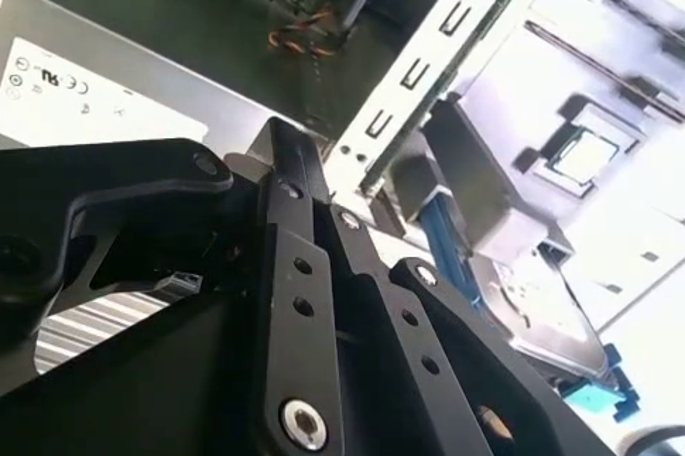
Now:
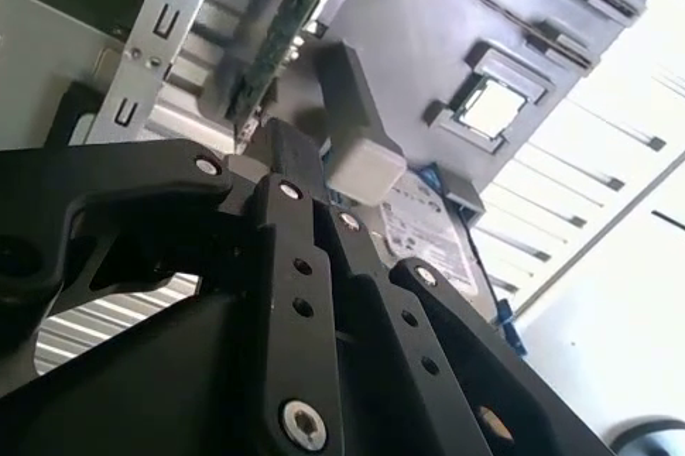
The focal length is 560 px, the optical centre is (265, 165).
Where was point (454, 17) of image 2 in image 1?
[555, 74]
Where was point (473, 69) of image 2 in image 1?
[570, 121]
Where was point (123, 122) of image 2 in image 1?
hidden
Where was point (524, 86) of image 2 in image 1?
[616, 137]
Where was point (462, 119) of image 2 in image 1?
[556, 167]
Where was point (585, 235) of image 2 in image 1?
[658, 269]
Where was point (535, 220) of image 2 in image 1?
[612, 256]
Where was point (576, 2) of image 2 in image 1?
[672, 59]
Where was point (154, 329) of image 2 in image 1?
on the gripper
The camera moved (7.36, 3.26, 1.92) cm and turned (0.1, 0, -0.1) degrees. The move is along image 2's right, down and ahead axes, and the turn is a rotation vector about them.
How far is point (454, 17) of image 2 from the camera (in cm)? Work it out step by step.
Same point in image 1: (555, 74)
Lens distortion: small
Corrected for the turn = (555, 74) rotated by (-0.1, 0, 0.1) degrees = (555, 76)
Parallax in x = 555 - 454 = 101 px
Pixels from centre = 555 - 265 = 290 px
Depth = (focal length * move right - pixels from centre * move ahead) / parallax = (560 * 7.36 - 290 * 1.92) / 101 = (4121.6 - 556.8) / 101 = 3564.8 / 101 = 35.3 cm
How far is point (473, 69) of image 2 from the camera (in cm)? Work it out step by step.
Same point in image 1: (570, 121)
Lens distortion: small
Corrected for the turn = (570, 121) rotated by (-0.1, 0, 0.1) degrees = (570, 123)
Parallax in x = 570 - 473 = 97 px
Pixels from centre = 570 - 265 = 305 px
Depth = (focal length * move right - pixels from centre * move ahead) / parallax = (560 * 7.36 - 305 * 1.92) / 97 = (4121.6 - 585.6) / 97 = 3536 / 97 = 36.5 cm
